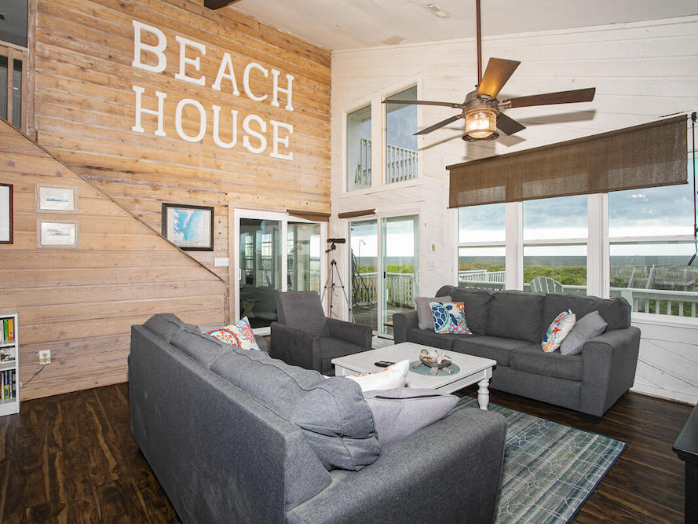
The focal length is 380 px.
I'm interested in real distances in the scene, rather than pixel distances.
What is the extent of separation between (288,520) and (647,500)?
2110 millimetres

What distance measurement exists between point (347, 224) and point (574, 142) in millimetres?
3563

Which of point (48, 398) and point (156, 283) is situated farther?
point (156, 283)

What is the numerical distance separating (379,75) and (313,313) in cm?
402

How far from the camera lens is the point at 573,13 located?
3.62 meters

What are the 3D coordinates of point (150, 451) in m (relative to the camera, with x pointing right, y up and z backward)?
(-1.13, -1.08, -2.15)

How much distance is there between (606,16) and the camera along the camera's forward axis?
3.56 m

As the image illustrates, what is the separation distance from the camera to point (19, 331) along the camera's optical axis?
11.5ft

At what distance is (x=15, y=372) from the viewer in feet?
10.6

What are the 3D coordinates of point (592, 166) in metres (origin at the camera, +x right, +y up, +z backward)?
(2.47, 0.97, -3.81)

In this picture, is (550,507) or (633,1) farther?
(633,1)

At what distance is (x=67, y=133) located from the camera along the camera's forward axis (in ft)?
13.6

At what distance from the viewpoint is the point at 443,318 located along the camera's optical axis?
4127mm

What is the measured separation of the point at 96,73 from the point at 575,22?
518 centimetres

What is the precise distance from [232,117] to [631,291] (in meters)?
5.33

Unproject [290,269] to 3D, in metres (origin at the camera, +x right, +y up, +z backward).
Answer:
(-0.96, -0.12, -6.24)

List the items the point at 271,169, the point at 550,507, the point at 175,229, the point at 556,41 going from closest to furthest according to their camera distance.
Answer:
1. the point at 550,507
2. the point at 556,41
3. the point at 175,229
4. the point at 271,169

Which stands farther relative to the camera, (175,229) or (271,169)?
(271,169)

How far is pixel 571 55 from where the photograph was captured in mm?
3968

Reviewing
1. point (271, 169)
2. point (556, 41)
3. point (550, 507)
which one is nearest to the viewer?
point (550, 507)

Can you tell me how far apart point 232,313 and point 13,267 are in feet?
8.19

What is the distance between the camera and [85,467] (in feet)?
7.76

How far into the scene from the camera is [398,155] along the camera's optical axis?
5.80 meters
